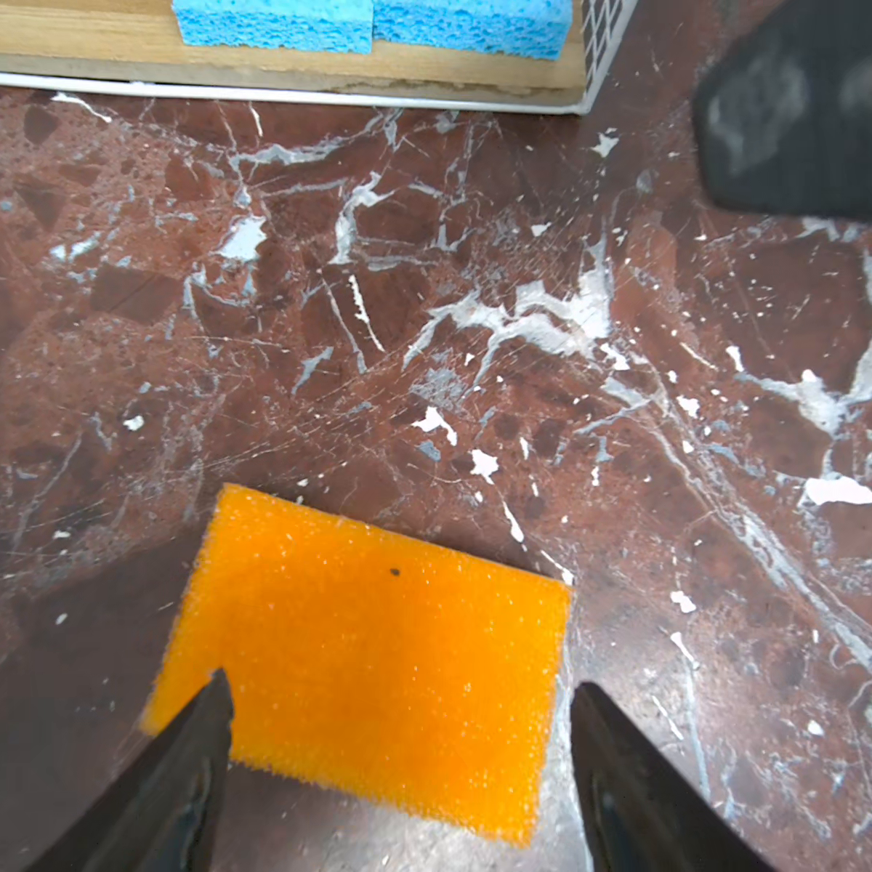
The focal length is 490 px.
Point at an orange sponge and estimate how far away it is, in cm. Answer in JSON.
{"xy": [385, 646], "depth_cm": 15.0}
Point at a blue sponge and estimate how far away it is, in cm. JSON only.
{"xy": [530, 31], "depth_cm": 19.2}
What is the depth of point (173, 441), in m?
0.177
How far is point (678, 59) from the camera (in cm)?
22.2
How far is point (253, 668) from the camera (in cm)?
14.6
